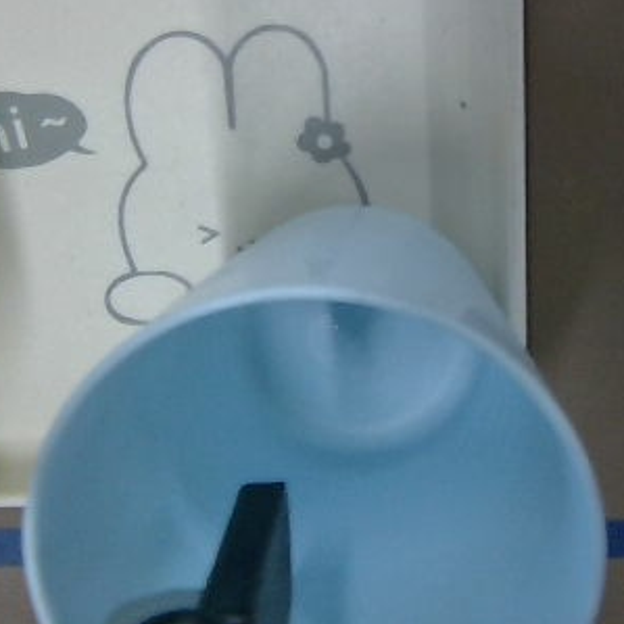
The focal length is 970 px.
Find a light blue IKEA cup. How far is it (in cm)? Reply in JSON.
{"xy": [347, 366], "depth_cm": 21.1}
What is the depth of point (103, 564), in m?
0.151
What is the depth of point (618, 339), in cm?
21.3
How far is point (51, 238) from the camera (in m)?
0.208
